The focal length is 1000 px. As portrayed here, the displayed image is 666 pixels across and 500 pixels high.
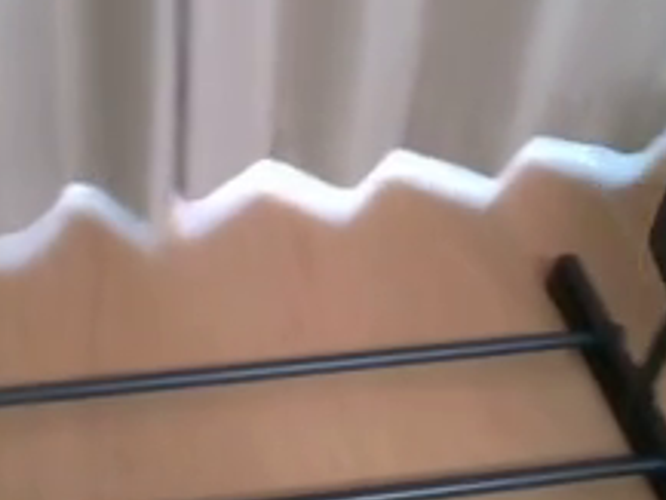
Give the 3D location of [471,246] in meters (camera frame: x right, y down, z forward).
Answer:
(0.166, -0.004, 1.276)

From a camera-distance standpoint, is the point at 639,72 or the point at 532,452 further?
the point at 639,72

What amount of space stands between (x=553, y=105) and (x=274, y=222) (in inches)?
15.51

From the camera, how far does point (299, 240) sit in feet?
4.10

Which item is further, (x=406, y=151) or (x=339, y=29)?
(x=406, y=151)

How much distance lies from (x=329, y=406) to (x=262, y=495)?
13.2 centimetres

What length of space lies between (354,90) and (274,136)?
13.3 cm

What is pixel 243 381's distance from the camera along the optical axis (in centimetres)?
107.6

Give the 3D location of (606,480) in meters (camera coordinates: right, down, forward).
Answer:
(0.270, 0.231, 1.047)

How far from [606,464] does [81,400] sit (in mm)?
537

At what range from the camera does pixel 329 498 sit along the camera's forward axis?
3.229 ft

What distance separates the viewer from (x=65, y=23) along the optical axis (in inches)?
41.92

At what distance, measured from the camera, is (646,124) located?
1.37 metres

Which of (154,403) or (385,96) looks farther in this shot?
(385,96)

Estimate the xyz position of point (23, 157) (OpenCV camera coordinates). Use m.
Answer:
(-0.360, -0.107, 1.130)

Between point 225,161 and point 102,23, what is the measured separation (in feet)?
0.81

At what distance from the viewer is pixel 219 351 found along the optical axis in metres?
1.11

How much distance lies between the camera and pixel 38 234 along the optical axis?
1201 mm

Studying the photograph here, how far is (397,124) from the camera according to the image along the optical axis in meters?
1.30

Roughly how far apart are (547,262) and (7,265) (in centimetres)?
65.7

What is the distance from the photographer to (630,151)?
1.41 meters
